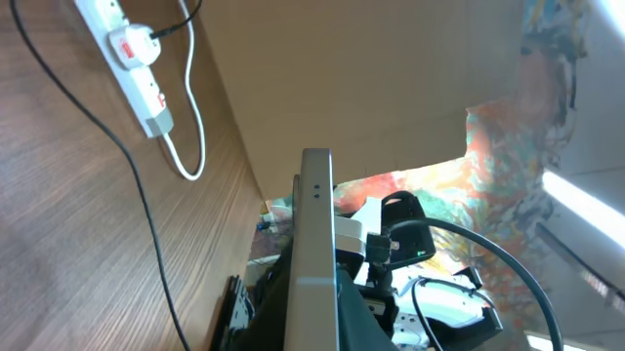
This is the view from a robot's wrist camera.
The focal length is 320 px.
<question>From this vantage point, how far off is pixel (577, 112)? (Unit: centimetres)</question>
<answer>250.3</answer>
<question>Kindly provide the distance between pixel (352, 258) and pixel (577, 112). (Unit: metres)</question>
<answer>3.171</answer>
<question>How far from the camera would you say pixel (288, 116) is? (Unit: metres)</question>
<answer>0.882</answer>
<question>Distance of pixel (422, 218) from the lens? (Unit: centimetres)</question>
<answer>27.2</answer>
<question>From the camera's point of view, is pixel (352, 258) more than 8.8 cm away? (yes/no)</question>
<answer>Yes.</answer>
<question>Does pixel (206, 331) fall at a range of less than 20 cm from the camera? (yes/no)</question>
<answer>No.</answer>
